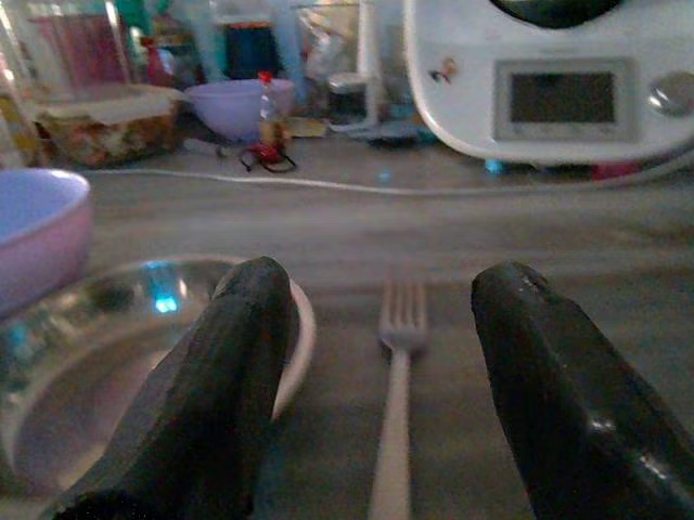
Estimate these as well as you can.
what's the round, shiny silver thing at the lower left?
it's a metal dish.
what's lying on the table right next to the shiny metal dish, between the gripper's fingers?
a fork
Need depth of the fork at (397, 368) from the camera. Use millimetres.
191
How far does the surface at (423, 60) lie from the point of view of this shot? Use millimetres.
429
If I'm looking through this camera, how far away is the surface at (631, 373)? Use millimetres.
61
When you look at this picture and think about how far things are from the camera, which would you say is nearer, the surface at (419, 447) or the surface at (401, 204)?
surface at (419, 447)
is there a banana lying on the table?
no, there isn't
